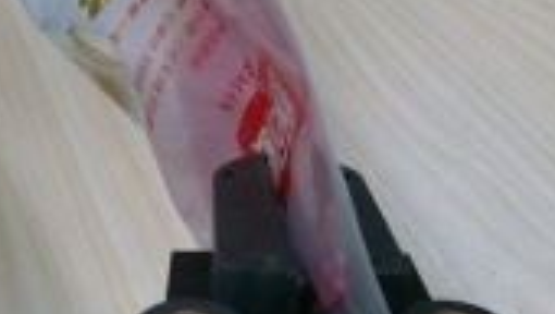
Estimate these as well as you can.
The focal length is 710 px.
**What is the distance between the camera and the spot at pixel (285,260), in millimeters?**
About 78mm

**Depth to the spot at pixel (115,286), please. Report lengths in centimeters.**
About 30.5cm

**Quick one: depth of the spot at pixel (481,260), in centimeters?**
About 29.7cm

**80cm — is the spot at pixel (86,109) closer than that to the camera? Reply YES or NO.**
YES

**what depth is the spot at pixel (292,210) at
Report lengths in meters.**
About 0.092m

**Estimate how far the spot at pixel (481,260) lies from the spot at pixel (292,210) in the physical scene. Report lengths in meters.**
About 0.223m

